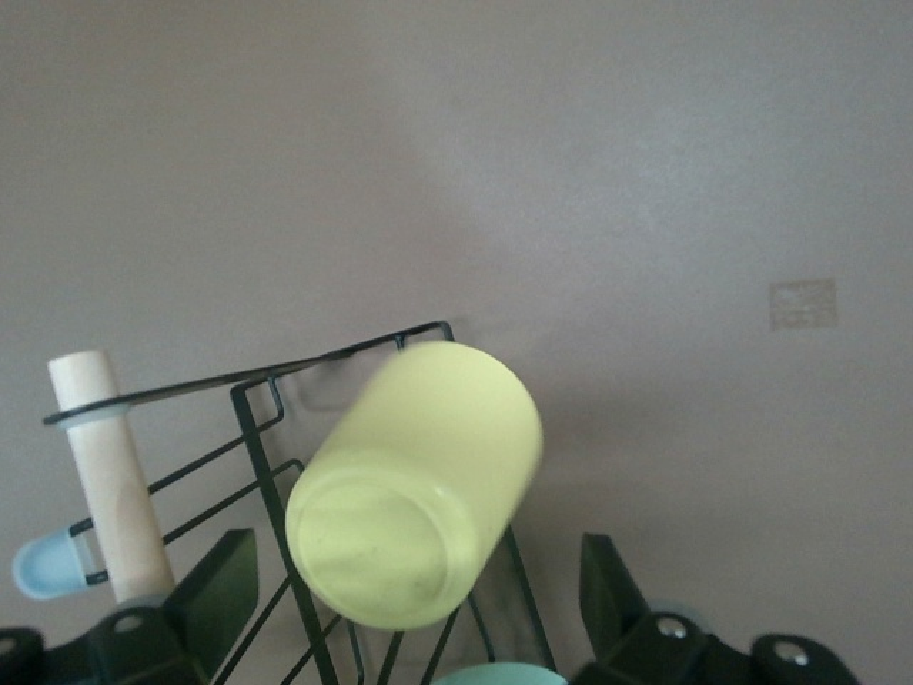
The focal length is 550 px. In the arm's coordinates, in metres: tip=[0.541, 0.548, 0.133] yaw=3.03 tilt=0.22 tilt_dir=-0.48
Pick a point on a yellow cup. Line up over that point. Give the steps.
Yellow cup: pixel (404, 503)
Going straight down, the gripper lands at: (423, 545)
Error right in the image: about 0.001 m
Error up in the image: about 0.020 m
Image right, in the arm's axes = (cos(yaw), sin(yaw)) = (cos(3.03), sin(3.03)) = (-0.994, 0.111)
Image up, in the arm's axes = (-sin(yaw), cos(yaw)) = (-0.111, -0.994)
Move = error right * image right + error up * image up = 0.001 * (-0.994, 0.111) + 0.020 * (-0.111, -0.994) = (-0.003, -0.020) m
Target = tip + move = (0.541, 0.548) + (-0.003, -0.020) = (0.538, 0.528) m
Length of the move = sqrt((-0.003)^2 + (-0.020)^2) = 0.02022 m
Lined up to begin with (within 0.02 m)? 0.02022 >= 0.02, so no
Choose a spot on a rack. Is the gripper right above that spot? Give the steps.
Rack: pixel (318, 624)
Going straight down, the gripper lands at: (423, 545)
Error right in the image: about -0.101 m
Error up in the image: about -0.109 m
Image right, in the arm's axes = (cos(yaw), sin(yaw)) = (cos(3.03), sin(3.03)) = (-0.994, 0.111)
Image up, in the arm's axes = (-sin(yaw), cos(yaw)) = (-0.111, -0.994)
Move = error right * image right + error up * image up = -0.101 * (-0.994, 0.111) + (-0.109) * (-0.111, -0.994) = (0.112, 0.097) m
Target = tip + move = (0.541, 0.548) + (0.112, 0.097) = (0.653, 0.645) m
Length of the move = sqrt(0.112^2 + 0.097^2) = 0.148 m
Lined up (within 0.02 m)? 0.148 >= 0.02, so no
